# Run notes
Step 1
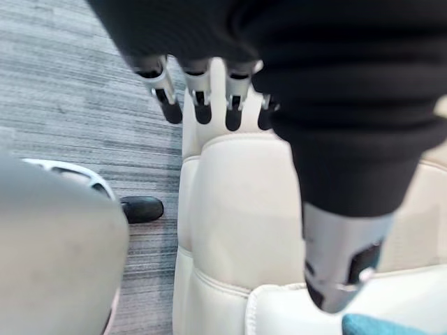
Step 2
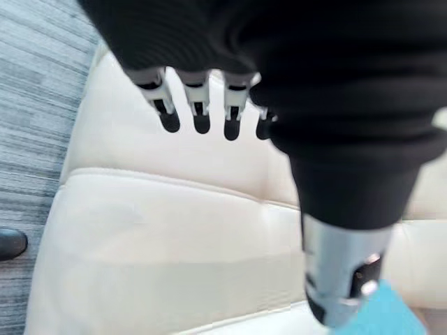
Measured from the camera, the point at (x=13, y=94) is 48.9 cm away.
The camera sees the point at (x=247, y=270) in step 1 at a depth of 24.1 cm.
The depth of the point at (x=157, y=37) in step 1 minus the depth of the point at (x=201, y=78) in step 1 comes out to -6.4 cm.
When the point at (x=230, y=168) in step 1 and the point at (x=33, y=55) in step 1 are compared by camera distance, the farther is the point at (x=33, y=55) in step 1.
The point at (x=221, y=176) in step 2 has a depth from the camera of 32.1 cm.
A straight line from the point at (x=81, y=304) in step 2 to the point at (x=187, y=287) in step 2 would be 10.8 cm long.
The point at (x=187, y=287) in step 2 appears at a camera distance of 25.7 cm.
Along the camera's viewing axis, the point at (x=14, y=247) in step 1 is 13.5 cm out.
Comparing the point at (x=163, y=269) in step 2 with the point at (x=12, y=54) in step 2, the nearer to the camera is the point at (x=163, y=269) in step 2.
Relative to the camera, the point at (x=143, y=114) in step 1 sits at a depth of 58.3 cm.
